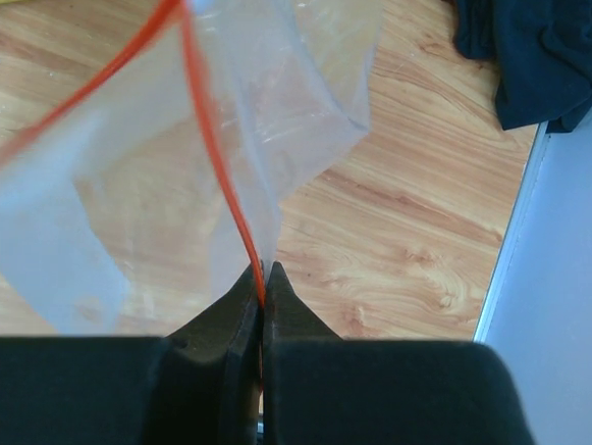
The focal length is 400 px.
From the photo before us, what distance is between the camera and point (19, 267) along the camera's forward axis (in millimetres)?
331

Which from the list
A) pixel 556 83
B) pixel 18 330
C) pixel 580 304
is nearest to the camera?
pixel 18 330

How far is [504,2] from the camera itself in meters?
0.38

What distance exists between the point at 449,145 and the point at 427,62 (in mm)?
93

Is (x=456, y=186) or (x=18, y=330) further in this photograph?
(x=456, y=186)

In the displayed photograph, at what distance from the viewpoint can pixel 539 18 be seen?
39.7 centimetres

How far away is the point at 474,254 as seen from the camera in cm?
47.2

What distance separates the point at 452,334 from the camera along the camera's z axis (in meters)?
0.47

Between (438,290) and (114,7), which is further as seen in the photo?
(438,290)

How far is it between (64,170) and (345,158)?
26.5cm

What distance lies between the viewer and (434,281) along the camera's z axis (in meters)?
0.46

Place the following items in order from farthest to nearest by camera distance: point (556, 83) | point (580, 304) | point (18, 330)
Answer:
1. point (580, 304)
2. point (556, 83)
3. point (18, 330)

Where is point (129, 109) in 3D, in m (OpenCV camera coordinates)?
(-0.147, -0.100, 0.344)

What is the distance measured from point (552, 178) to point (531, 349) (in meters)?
0.22

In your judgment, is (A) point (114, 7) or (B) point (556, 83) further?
(B) point (556, 83)

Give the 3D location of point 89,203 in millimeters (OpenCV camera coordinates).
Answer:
(-184, -17, 344)

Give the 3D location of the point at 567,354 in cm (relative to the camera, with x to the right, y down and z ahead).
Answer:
(30.0, 14.6, 44.5)

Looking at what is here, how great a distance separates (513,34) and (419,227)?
21.4cm

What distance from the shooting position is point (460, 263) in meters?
0.47

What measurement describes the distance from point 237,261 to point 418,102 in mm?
258

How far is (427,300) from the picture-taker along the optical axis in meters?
0.46

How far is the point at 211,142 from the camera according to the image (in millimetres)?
366

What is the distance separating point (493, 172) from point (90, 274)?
0.45 meters
